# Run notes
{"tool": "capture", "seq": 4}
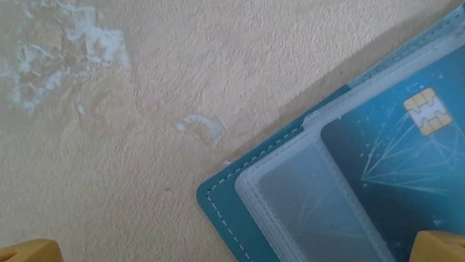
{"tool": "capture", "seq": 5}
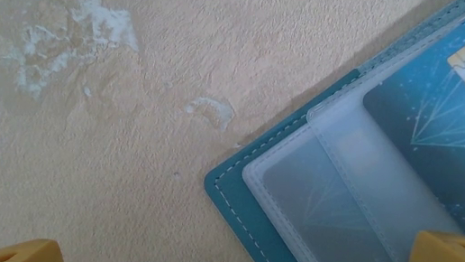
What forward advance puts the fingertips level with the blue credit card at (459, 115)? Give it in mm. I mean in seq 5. 19 millimeters.
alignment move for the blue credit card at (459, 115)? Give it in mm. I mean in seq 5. 63 millimeters to the right and 31 millimeters up.
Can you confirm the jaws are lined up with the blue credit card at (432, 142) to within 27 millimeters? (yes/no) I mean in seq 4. No.
